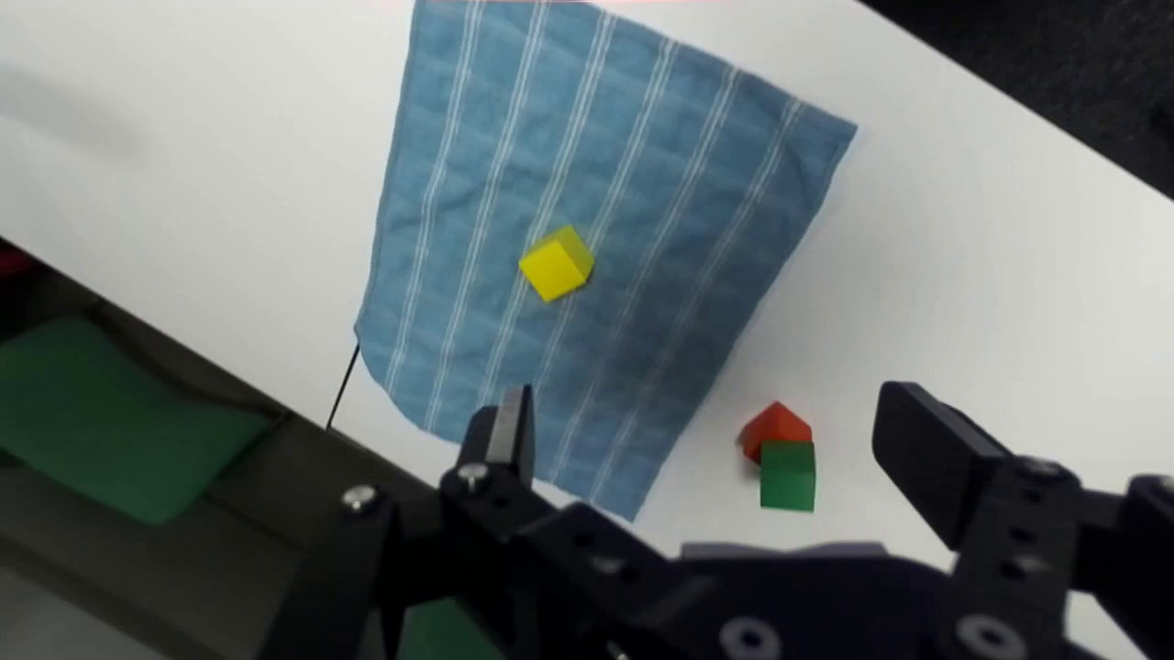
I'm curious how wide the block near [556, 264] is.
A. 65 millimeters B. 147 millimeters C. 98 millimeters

A.

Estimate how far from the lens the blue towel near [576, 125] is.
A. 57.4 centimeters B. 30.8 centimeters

A.

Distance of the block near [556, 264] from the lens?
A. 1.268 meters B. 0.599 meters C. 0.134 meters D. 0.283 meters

B.

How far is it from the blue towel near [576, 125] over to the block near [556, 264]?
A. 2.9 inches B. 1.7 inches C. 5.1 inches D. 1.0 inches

C.

